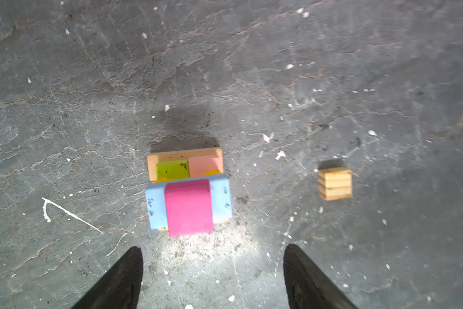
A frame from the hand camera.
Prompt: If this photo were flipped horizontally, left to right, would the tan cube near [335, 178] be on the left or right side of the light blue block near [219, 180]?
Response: left

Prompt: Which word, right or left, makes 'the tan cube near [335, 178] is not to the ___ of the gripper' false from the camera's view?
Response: right

